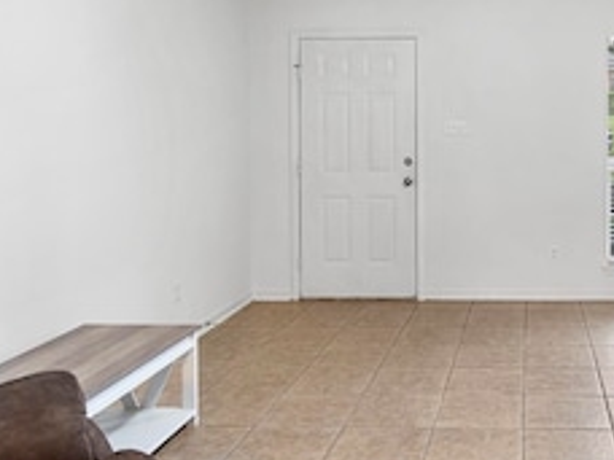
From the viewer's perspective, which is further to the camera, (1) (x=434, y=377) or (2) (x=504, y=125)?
(2) (x=504, y=125)

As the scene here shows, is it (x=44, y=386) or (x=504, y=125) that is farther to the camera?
(x=504, y=125)

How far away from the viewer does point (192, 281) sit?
5180mm

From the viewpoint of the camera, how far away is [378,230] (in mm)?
5971

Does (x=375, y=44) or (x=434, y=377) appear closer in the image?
(x=434, y=377)

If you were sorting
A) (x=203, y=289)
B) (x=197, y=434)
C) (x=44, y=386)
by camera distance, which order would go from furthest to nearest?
(x=203, y=289)
(x=197, y=434)
(x=44, y=386)

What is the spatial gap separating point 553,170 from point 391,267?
142cm

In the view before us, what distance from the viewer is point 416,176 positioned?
5.82 metres

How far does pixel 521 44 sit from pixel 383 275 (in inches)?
79.9

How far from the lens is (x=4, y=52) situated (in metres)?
3.35

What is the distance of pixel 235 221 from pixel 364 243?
95 centimetres

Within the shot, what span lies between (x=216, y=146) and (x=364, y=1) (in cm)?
151

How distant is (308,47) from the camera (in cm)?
591

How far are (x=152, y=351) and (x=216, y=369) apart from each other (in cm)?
125

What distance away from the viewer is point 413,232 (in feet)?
19.3

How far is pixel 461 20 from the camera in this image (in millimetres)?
5521

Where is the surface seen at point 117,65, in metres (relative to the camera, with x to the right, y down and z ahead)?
(-0.90, -0.84, 4.16)

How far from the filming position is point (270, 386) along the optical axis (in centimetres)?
430

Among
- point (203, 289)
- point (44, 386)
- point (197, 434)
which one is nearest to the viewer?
point (44, 386)

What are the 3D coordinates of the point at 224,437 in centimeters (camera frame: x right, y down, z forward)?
(-30, 87, 369)

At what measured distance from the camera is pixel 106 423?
3.73m

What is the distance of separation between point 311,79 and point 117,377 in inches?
130

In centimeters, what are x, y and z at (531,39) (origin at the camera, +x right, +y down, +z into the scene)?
(164, -141, 542)
